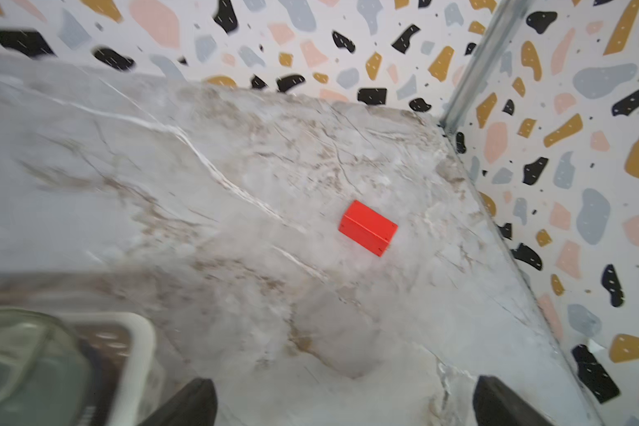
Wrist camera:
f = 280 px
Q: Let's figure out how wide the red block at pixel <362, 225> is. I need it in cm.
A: Maybe 3.7 cm.
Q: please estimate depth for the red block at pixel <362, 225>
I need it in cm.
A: The camera is 30.1 cm from the red block at pixel <362, 225>.
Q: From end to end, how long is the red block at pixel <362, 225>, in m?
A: Roughly 0.057 m at its longest.
